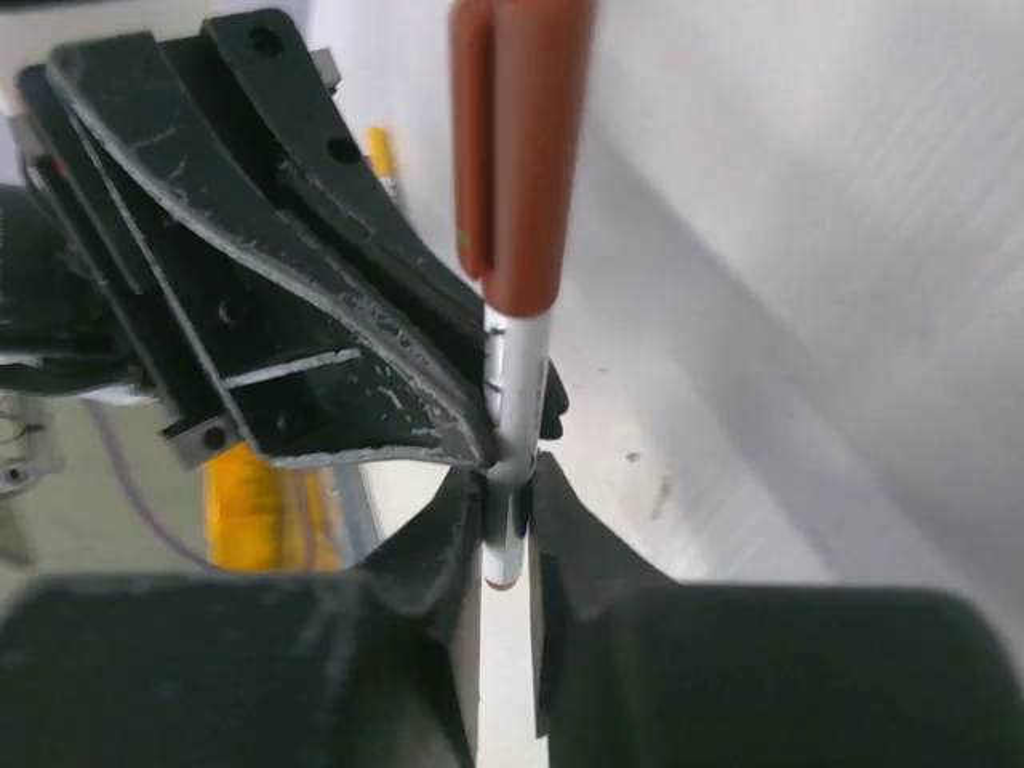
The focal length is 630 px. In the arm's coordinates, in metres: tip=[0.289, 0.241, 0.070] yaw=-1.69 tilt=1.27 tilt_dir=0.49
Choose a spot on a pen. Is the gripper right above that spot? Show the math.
Pen: pixel (520, 52)
Going straight down, the gripper lands at: (676, 453)
Offset right in the image ≈ 0.081 m (measured in the arm's xy plane; from this camera angle, the point appears left of the landing spot)
Offset up in the image ≈ 0.048 m
Image right, in the arm's axes = (cos(yaw), sin(yaw)) = (cos(-1.69), sin(-1.69)) = (-0.119, -0.993)
Image up, in the arm's axes = (-sin(yaw), cos(yaw)) = (0.993, -0.119)
Move = offset right × image right + offset up × image up = 0.081 × (-0.119, -0.993) + 0.048 × (0.993, -0.119) = (0.038, -0.086) m
New position = tip + move = (0.289, 0.241) + (0.038, -0.086) = (0.327, 0.155) m
Distance to move = √(0.038² + (-0.086)²) = 0.094 m
Lined up (within 0.02 m)? 0.094 ≥ 0.02, so no
